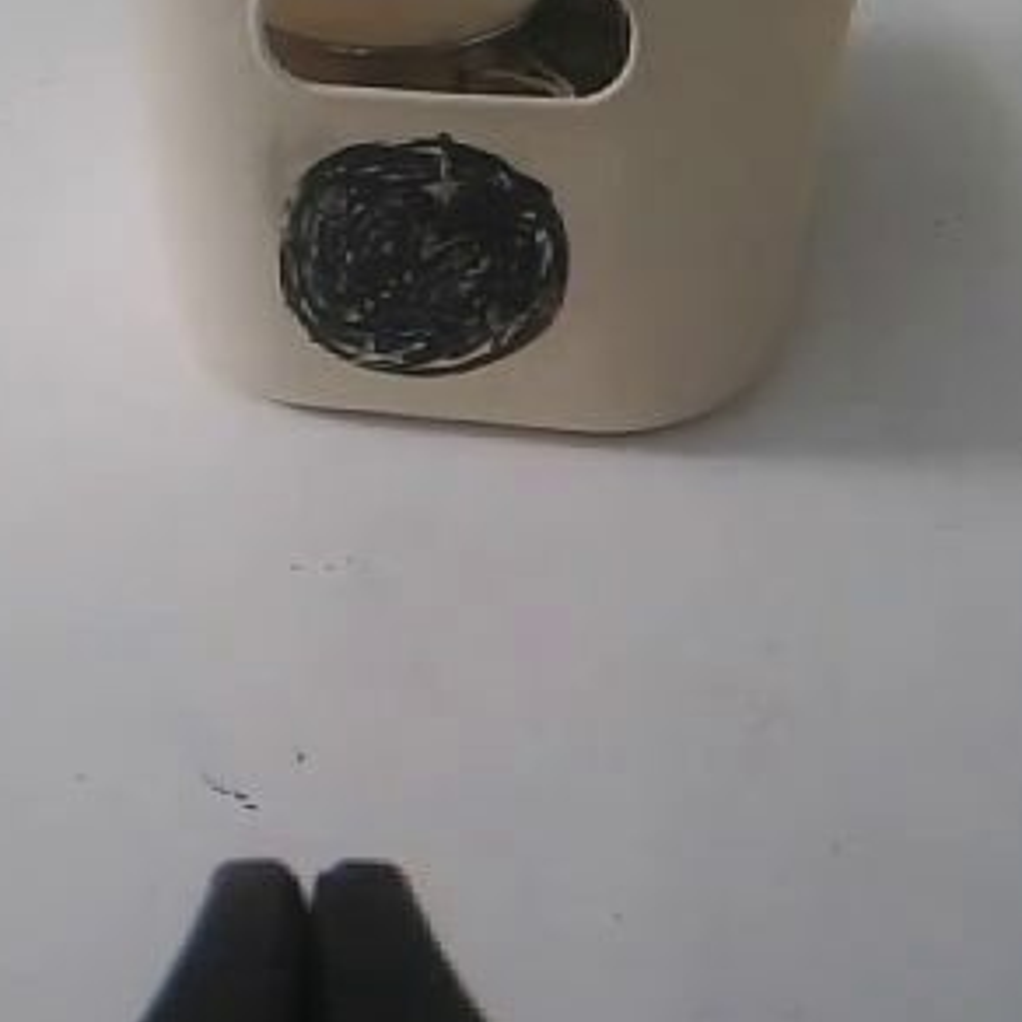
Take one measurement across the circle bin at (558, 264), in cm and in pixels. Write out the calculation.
Actual size ≈ 14.9 cm
Edges: (145, 99), (827, 99)
Size in pixels = 827 − 145 = 682 px
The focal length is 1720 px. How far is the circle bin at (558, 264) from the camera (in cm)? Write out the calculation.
Distance = focal length × actual size ÷ size in pixels = 1720 × 14.9 ÷ 682 = 37.6 cm
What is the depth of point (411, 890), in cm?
31.2
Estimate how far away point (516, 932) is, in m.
0.306
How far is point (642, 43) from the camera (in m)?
0.345
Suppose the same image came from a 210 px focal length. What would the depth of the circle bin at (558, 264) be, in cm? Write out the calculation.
Distance = focal length × actual size ÷ size in pixels = 210 × 14.9 ÷ 682 = 4.6 cm
